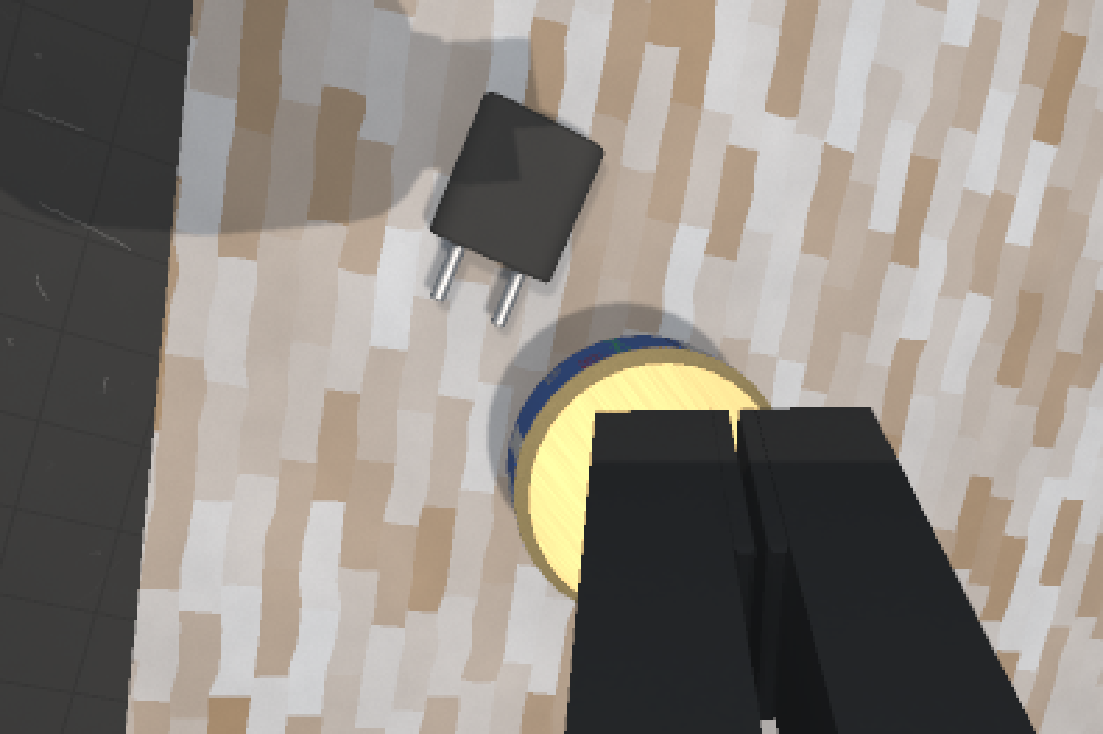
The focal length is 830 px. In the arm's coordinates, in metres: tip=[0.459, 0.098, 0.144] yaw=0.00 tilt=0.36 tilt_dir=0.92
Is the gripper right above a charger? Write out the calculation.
Charger: pixel (515, 196)
Going straight down, the gripper lands at: (557, 323)
Error right in the picture ~ -0.012 m
Error up in the picture ~ 0.038 m
Picture right, in the arm's axes = (cos(yaw), sin(yaw)) = (cos(0.00), sin(0.00)) = (1.000, 0.000)
Picture up, in the arm's axes = (-sin(yaw), cos(yaw)) = (0.000, 1.000)
Move = error right * picture right + error up * picture up = -0.012 * (1.000, 0.000) + 0.038 * (0.000, 1.000) = (-0.012, 0.038) m
Goal = tip + move = (0.459, 0.098) + (-0.012, 0.038) = (0.447, 0.136) m
Length of the move = sqrt((-0.012)**2 + 0.038**2) = 0.040 m
Lined up (within 0.02 m)? 0.040 >= 0.02, so no
